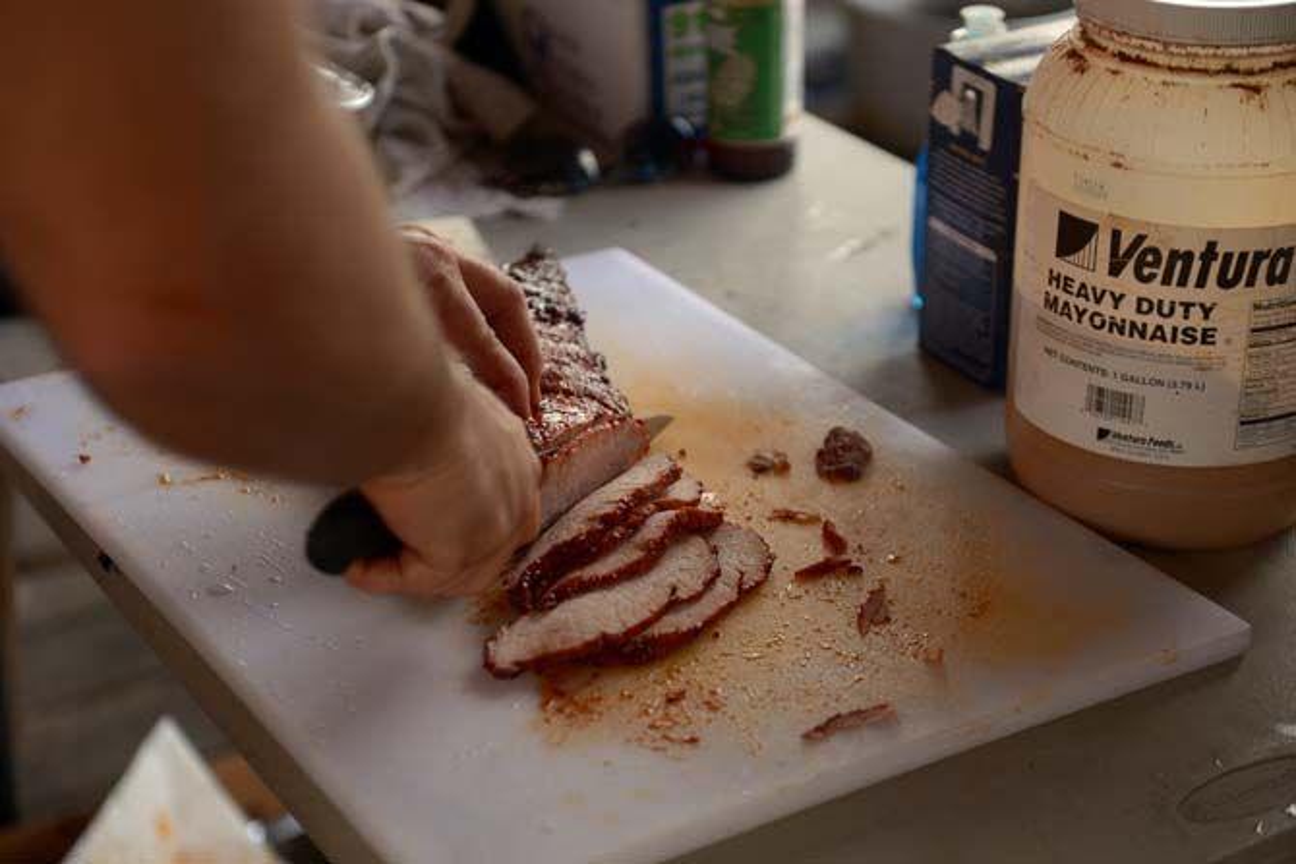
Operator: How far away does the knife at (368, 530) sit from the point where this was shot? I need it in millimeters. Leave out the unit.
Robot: 1358
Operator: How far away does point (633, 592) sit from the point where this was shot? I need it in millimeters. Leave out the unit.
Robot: 1519
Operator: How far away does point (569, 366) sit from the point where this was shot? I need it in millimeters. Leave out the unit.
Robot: 1710
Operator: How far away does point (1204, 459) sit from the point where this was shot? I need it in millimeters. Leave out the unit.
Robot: 1513
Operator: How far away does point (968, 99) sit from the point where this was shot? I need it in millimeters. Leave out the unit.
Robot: 1709
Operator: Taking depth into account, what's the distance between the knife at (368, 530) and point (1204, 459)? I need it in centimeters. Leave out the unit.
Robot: 49.0
